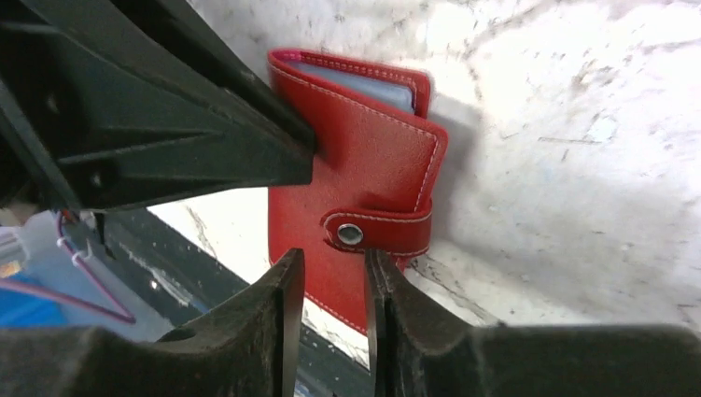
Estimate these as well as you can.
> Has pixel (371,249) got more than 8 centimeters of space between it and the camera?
Yes.
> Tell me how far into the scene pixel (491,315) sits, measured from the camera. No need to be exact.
16 centimeters.
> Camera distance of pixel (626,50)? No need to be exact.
10 centimeters.
